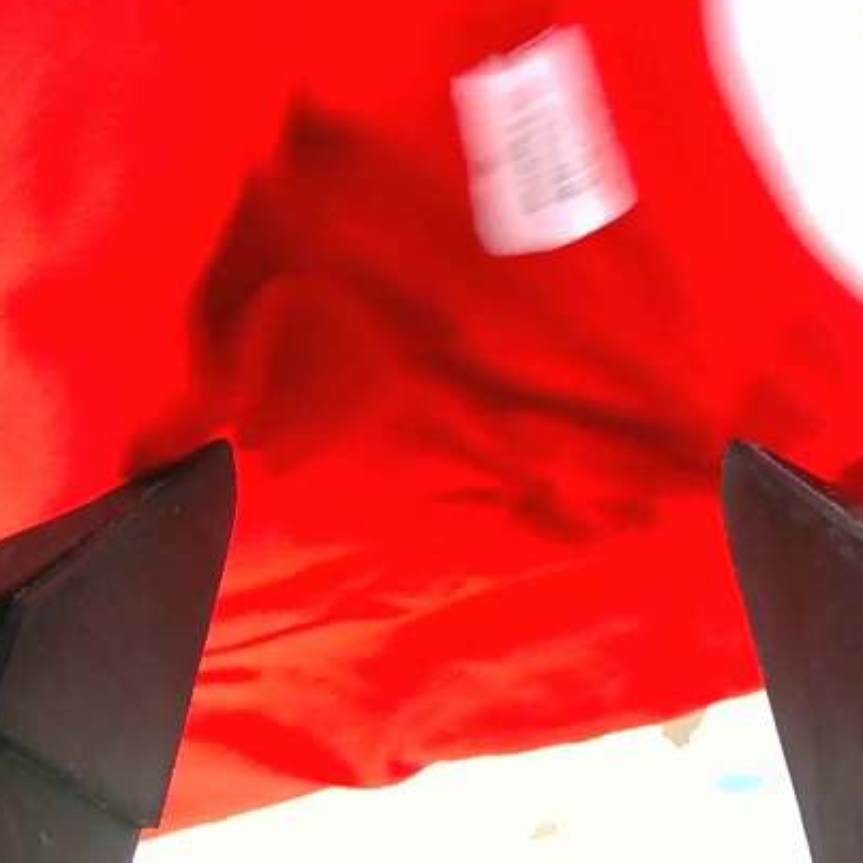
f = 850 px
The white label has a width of 0.9 inches.
